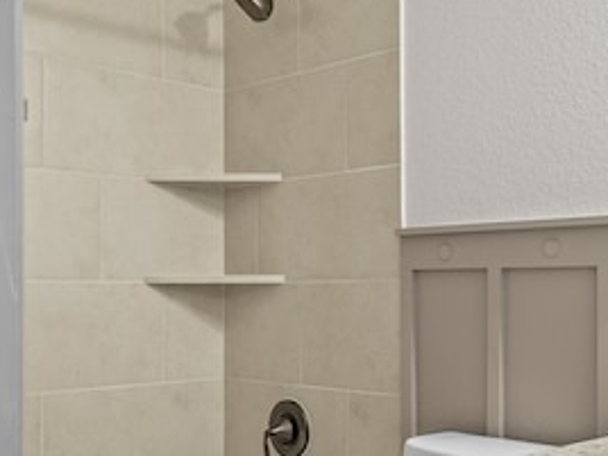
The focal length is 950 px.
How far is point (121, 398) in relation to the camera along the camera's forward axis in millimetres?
2579

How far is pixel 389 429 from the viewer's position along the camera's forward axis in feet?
7.60

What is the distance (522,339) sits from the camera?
205cm

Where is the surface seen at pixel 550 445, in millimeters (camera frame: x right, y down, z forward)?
(526, 465, 1966)

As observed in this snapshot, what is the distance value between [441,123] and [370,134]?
8.9 inches

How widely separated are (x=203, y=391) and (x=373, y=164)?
871mm

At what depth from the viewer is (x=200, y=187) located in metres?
2.77

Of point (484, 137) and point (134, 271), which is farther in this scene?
point (134, 271)

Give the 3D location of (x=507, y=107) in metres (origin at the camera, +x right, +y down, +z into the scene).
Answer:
(0.45, -0.27, 2.10)

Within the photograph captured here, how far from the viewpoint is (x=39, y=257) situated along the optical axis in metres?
2.45

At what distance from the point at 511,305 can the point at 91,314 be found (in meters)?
1.12

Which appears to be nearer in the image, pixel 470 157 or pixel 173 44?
pixel 470 157

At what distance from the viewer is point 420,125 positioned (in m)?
2.29

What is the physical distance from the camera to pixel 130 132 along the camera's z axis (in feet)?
8.63

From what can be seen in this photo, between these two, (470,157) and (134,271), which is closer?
(470,157)

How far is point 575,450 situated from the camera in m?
1.49

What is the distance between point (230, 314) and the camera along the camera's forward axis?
2.80 meters

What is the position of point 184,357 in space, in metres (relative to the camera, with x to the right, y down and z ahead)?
(-0.34, 0.37, 2.72)

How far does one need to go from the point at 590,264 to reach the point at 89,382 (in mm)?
1345

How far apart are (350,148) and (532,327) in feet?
2.32

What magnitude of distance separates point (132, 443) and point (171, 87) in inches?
39.3
